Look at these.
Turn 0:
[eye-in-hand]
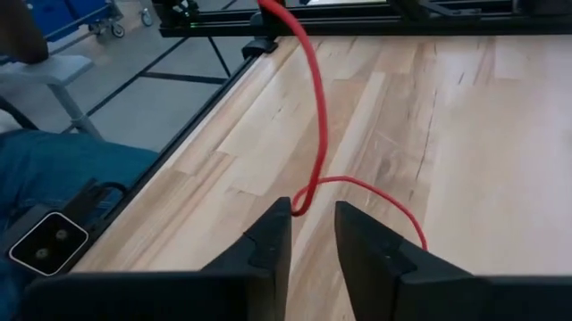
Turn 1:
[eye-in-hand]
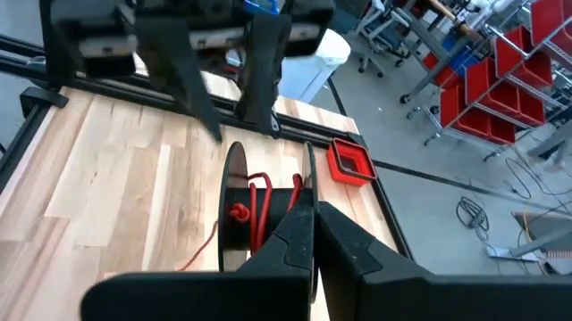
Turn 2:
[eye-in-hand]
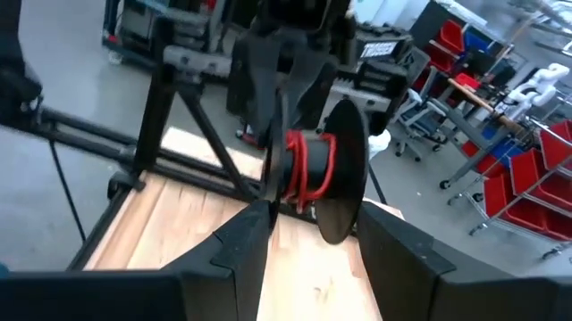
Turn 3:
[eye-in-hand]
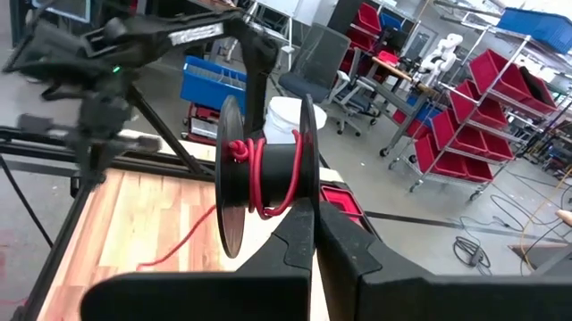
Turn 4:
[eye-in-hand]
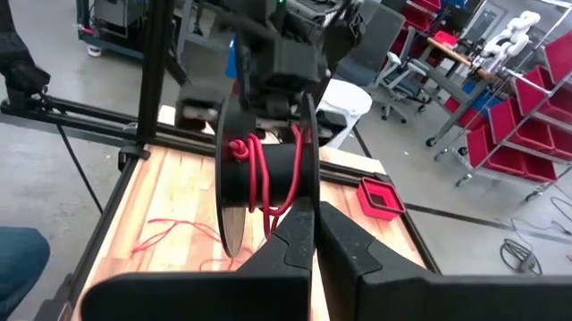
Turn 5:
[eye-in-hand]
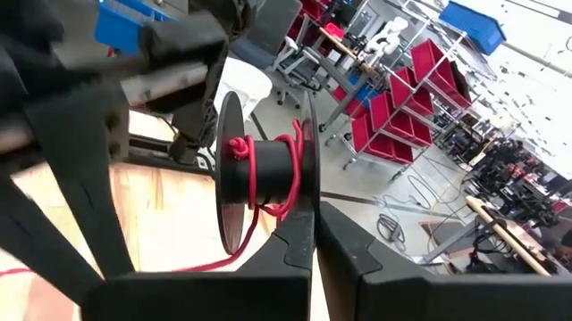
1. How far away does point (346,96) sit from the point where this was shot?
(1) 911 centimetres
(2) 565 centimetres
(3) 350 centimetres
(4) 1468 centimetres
(3)
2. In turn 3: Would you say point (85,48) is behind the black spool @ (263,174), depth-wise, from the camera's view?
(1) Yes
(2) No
(1)
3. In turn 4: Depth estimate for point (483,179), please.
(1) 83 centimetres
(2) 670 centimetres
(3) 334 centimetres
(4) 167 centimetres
(3)
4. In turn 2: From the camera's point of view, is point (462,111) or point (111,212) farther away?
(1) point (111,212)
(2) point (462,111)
(2)
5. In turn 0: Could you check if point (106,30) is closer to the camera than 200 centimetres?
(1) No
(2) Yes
(1)
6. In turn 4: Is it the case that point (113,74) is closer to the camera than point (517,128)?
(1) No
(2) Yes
(2)
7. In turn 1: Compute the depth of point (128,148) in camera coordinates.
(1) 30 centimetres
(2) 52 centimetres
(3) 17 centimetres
(2)
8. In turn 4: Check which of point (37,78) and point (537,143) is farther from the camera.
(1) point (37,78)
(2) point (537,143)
(2)
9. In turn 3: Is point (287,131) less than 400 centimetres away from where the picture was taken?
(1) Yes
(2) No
(1)
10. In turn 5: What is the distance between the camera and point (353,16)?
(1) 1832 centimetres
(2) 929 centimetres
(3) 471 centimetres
(3)
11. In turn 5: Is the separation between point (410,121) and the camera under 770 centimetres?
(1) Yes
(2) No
(1)
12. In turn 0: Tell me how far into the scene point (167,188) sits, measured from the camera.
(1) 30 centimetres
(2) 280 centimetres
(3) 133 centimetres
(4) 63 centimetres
(1)
